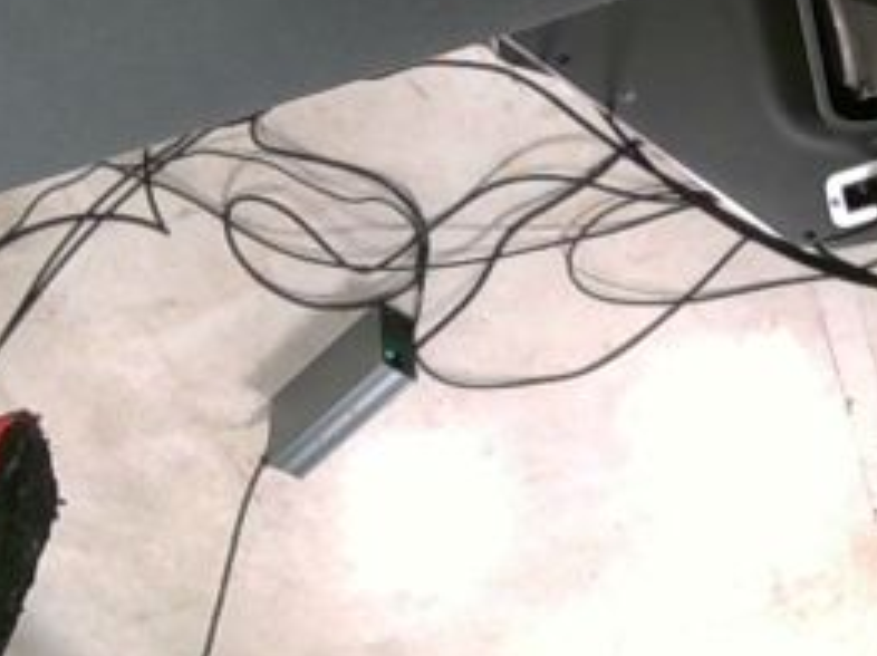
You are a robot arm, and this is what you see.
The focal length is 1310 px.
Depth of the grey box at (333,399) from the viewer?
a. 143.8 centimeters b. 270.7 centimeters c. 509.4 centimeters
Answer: a
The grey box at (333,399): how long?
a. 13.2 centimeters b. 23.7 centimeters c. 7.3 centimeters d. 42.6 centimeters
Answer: b
